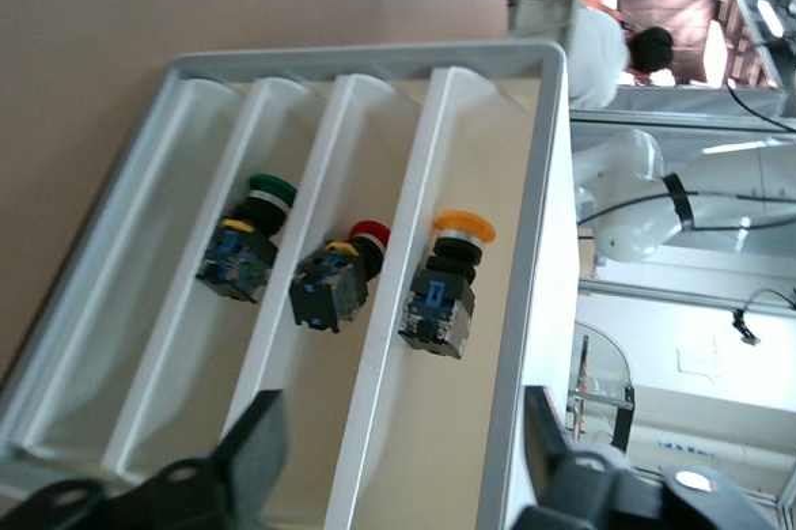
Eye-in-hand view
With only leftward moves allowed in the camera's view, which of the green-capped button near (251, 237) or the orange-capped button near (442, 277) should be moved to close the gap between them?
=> the orange-capped button
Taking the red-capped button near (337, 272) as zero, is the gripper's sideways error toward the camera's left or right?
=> right
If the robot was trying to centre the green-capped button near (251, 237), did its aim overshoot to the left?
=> no
